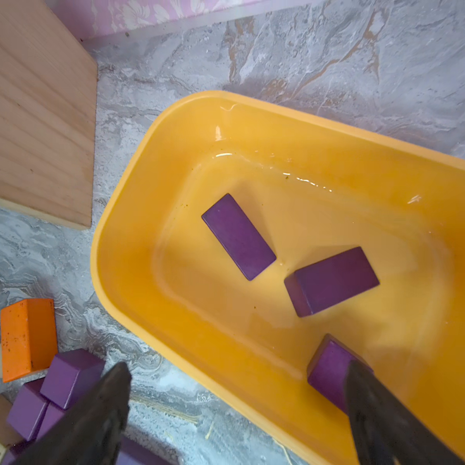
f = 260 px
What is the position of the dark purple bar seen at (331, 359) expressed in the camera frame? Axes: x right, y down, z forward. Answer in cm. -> (6.2, 7.6, 16.3)
